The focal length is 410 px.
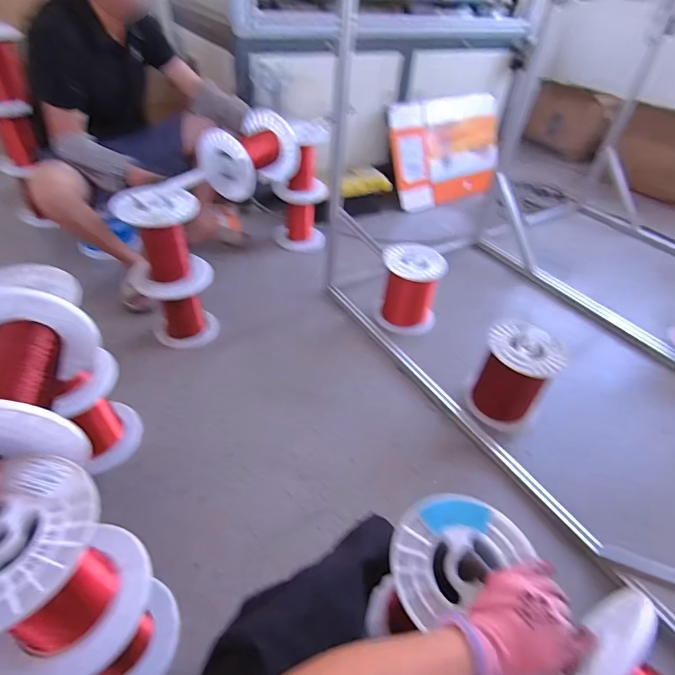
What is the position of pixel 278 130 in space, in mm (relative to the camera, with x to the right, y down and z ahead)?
(-185, -649, 1289)

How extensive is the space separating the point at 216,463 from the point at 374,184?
4.861ft

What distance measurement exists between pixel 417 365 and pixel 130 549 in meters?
0.90

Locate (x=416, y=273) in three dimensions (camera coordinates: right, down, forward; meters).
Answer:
(0.249, -0.202, 1.298)

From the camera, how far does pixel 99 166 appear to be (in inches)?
47.96

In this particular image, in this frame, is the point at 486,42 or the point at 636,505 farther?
the point at 486,42

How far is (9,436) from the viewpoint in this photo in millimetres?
492

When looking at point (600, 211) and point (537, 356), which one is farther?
point (600, 211)

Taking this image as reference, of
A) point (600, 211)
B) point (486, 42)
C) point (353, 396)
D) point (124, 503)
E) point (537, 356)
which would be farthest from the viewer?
point (600, 211)

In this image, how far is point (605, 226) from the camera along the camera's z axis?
84.45 inches

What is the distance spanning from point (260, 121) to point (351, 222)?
0.42m

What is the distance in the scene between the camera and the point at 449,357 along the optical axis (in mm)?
1267

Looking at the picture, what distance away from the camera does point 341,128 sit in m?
1.16

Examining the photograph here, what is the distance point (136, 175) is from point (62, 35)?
14.21 inches

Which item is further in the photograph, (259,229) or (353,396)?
(259,229)

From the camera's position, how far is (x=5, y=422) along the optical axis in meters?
0.48

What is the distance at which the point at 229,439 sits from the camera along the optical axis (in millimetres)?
1047

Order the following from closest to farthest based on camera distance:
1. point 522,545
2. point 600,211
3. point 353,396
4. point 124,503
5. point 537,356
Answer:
point 522,545, point 124,503, point 537,356, point 353,396, point 600,211

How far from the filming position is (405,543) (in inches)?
19.30

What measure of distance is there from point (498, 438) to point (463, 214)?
45.65 inches

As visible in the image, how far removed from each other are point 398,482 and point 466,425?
0.871 feet

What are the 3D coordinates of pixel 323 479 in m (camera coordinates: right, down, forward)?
(-0.035, 0.346, 0.996)

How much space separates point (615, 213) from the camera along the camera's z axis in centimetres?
209.8
